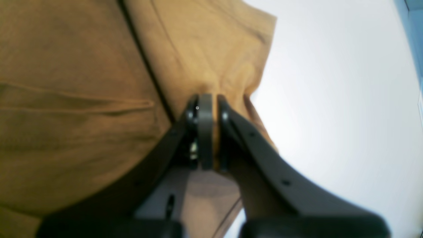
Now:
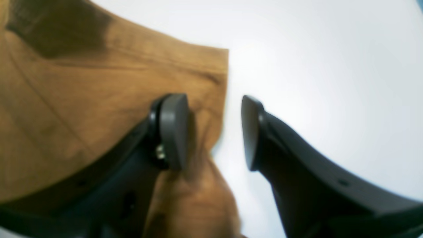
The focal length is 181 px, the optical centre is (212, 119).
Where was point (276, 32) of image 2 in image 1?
[305, 19]
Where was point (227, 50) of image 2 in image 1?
[276, 17]
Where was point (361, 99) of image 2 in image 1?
[353, 95]
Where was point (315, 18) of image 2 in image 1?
[331, 19]
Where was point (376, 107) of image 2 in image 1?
[361, 104]
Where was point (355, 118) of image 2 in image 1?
[347, 108]
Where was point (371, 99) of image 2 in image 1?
[359, 97]
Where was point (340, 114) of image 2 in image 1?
[338, 101]
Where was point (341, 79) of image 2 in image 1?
[342, 73]
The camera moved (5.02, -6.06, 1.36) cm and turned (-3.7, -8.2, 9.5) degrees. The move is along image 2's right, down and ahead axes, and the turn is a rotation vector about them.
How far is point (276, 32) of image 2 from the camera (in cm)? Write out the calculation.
Same point in image 1: (305, 19)
Lens distortion: small
Without the rotation = (305, 19) rotated by (3.7, 8.2, -9.5) degrees = (324, -25)
Shift in y = -25 - 32 = -57 px
Pixels from centre = -25 - 119 = -144 px
Depth = (focal length × move down - pixels from centre × move ahead) / shift = (181 × (-6.06) - (-144) × 1.36) / (-57) = (-1096.86 - (-195.84)) / (-57) = -901.02 / (-57) = 15.8 cm
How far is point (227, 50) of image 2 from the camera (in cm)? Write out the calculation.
Same point in image 1: (276, 17)
Lens distortion: small
Without the rotation = (276, 17) rotated by (3.7, 8.2, -9.5) degrees = (289, -18)
Shift in y = -18 - 50 = -68 px
Pixels from centre = -18 - 119 = -137 px
Depth = (focal length × move down - pixels from centre × move ahead) / shift = (181 × (-6.06) - (-137) × 1.36) / (-68) = (-1096.86 - (-186.32)) / (-68) = -910.54 / (-68) = 13.4 cm
